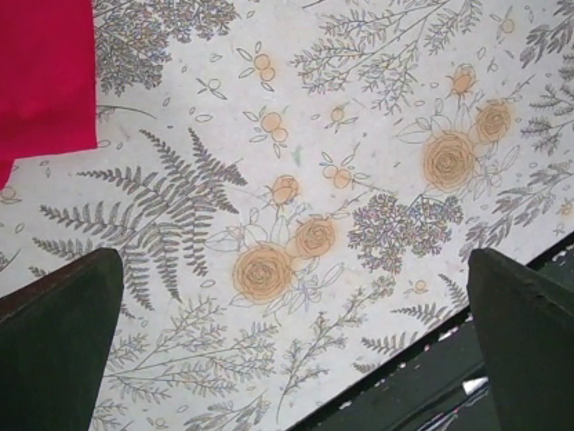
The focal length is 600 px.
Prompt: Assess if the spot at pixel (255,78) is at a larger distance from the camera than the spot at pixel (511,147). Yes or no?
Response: No.

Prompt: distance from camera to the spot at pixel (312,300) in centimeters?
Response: 40.8 cm or so.

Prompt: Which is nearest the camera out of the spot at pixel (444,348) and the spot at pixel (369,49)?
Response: Going with the spot at pixel (369,49).

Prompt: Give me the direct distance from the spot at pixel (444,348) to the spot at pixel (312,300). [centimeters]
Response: About 11.7 cm apart.

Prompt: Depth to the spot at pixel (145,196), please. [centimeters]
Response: The spot at pixel (145,196) sits about 35.9 cm away.

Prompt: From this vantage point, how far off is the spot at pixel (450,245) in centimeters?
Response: The spot at pixel (450,245) sits about 42.3 cm away.

